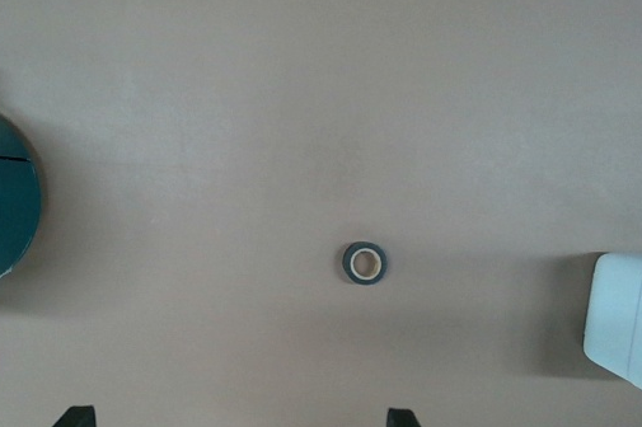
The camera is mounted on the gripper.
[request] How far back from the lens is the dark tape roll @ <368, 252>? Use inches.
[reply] About 24.2 in.
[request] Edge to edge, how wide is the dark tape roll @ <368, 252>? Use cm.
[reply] 5.6 cm, roughly.
